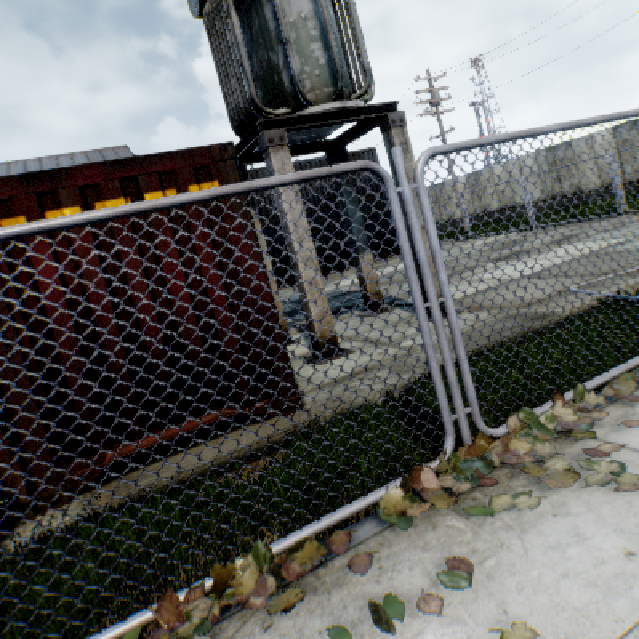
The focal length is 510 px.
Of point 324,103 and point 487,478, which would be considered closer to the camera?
point 487,478

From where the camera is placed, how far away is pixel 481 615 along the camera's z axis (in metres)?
2.38

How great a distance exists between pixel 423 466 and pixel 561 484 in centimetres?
80

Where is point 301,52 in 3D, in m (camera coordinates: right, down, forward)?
(-0.27, -4.14, 7.52)

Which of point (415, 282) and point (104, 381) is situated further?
point (104, 381)

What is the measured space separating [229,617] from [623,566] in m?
1.93

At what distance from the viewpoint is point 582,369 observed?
15.8 ft

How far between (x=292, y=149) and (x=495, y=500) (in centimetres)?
813

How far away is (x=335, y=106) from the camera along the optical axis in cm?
755

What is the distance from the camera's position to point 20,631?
3.24 metres

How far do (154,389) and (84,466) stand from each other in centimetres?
89

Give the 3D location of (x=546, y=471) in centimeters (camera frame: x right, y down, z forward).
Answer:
(138, 90, 318)

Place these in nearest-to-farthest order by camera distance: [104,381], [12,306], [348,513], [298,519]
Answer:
[348,513] → [298,519] → [12,306] → [104,381]

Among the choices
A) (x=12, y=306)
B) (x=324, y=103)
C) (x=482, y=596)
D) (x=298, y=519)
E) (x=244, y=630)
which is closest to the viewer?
(x=482, y=596)

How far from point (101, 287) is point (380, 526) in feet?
11.0

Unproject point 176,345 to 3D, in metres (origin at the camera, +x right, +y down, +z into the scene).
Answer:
(-1.43, 0.23, 5.26)

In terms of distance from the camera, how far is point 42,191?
468 cm

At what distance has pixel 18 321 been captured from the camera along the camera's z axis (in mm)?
4677

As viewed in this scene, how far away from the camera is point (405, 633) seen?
2.40 metres

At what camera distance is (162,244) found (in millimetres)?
5119

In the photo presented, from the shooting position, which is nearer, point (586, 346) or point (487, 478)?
point (487, 478)

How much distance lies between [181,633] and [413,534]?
1305mm

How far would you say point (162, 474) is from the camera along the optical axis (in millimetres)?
5009
